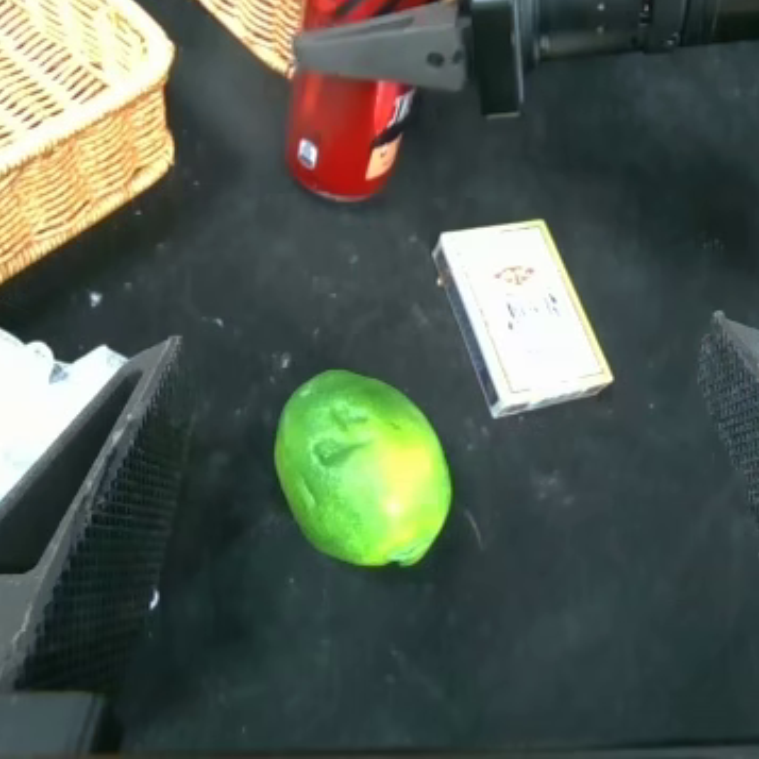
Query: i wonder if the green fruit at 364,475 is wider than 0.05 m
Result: Yes
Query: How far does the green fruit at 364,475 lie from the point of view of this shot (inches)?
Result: 9.8
